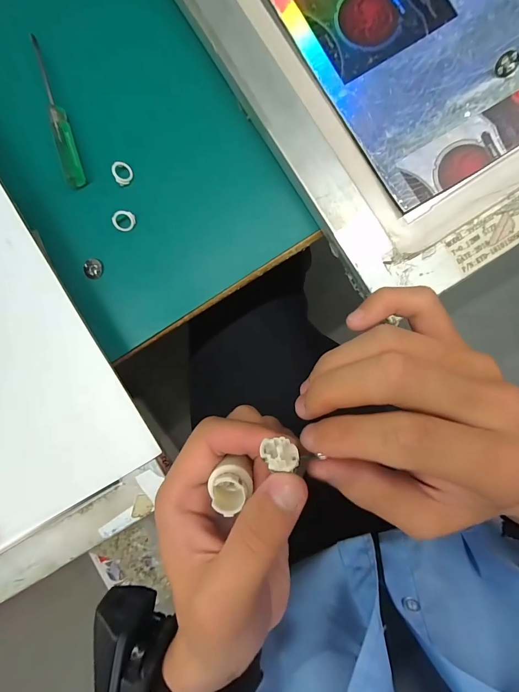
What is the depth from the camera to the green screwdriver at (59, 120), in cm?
24.3
